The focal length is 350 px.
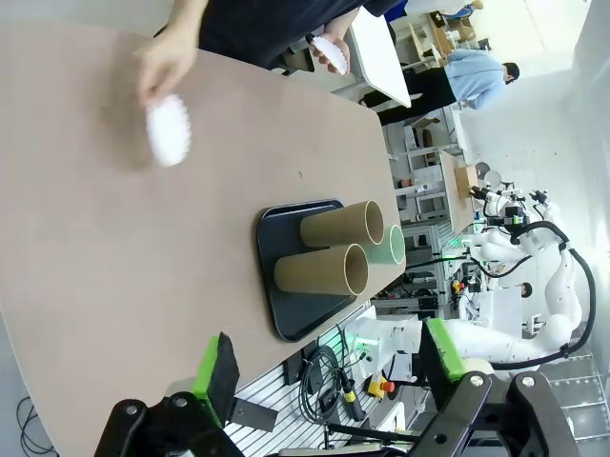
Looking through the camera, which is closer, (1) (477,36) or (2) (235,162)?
(2) (235,162)

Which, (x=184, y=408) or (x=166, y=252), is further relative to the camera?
(x=166, y=252)

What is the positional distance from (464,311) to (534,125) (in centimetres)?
325.7

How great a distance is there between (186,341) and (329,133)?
63.2 centimetres

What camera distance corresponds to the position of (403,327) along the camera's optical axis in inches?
41.97

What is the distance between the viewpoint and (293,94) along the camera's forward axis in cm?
76.9

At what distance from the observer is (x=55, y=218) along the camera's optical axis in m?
0.336

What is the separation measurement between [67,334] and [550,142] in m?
5.222

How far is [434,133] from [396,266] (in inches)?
153.56

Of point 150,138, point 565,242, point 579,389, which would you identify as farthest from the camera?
point 579,389

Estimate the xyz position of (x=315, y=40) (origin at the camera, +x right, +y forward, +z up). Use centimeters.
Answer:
(2.8, 70.4, 43.6)

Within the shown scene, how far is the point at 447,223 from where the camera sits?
2.609 meters

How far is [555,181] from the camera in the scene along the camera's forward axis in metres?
3.865

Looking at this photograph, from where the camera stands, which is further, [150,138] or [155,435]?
[150,138]

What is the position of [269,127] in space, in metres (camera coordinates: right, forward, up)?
(-0.068, 0.682, 0.213)

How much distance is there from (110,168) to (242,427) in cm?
61.4

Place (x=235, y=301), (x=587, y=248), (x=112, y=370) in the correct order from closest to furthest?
(x=112, y=370) → (x=235, y=301) → (x=587, y=248)

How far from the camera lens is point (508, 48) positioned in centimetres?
379.2

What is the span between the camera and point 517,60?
11.349ft

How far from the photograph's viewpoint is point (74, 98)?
35.9 centimetres

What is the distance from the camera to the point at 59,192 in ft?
1.120

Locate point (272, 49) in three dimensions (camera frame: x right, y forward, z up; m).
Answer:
(-0.081, 0.823, 0.479)

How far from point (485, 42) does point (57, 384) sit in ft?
18.682
